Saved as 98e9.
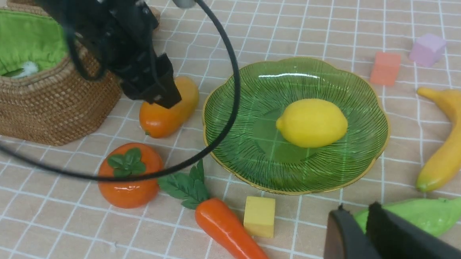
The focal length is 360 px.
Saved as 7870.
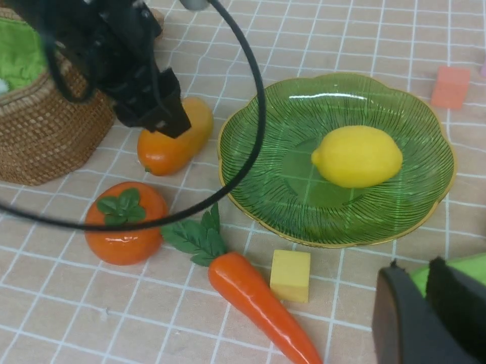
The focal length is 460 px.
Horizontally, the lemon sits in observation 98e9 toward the right.
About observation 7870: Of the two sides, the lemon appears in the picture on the right.
